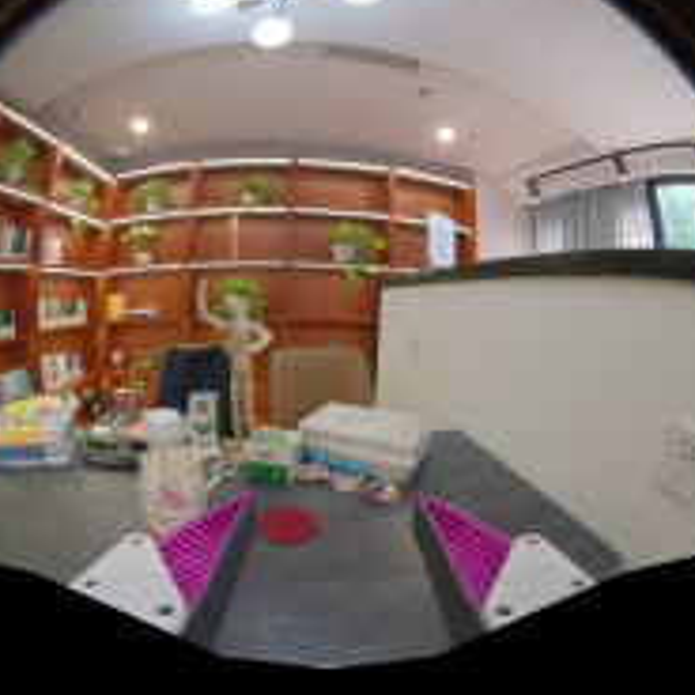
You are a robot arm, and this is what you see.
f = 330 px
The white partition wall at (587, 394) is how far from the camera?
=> about 421 millimeters
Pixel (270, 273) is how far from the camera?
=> about 2515 millimeters
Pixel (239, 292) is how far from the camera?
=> about 2338 millimeters
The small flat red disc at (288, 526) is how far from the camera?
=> about 420 millimeters
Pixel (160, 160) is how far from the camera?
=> about 2076 millimeters
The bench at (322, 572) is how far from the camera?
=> about 332 millimeters
